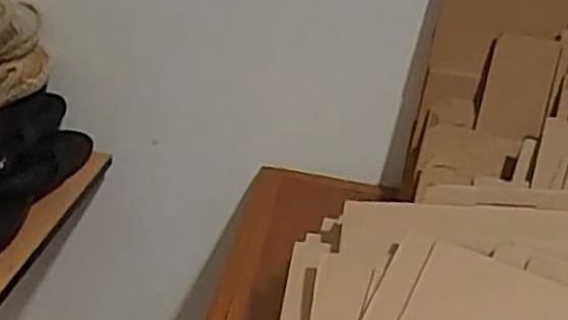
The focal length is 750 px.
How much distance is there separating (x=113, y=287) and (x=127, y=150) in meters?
0.28

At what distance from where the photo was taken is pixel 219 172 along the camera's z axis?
1083mm

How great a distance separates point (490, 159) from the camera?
0.87 meters

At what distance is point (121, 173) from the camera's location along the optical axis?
113.9cm

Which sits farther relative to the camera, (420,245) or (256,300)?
(256,300)

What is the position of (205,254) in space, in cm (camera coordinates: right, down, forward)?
(-12.3, 14.9, 116.5)

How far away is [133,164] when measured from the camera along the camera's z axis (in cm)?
112.0

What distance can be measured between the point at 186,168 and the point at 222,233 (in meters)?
0.12

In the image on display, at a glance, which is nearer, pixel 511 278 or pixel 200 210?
pixel 511 278

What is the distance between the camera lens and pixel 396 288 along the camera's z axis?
1.974 ft

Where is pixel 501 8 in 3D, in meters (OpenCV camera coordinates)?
(0.292, -0.203, 1.032)

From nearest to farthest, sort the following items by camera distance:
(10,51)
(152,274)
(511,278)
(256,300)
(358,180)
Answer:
(511,278)
(256,300)
(10,51)
(358,180)
(152,274)

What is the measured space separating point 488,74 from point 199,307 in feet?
1.97

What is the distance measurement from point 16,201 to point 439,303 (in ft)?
1.64

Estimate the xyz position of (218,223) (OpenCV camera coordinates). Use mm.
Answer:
(-99, 95, 1122)

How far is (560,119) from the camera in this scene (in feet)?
2.78

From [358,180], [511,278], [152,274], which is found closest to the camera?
[511,278]

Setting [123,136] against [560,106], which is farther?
[123,136]

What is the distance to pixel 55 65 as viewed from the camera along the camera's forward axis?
3.609 ft

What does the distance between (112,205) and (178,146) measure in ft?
0.60

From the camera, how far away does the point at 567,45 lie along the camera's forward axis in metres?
0.88

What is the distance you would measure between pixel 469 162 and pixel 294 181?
26.8 cm

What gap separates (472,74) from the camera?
0.90m
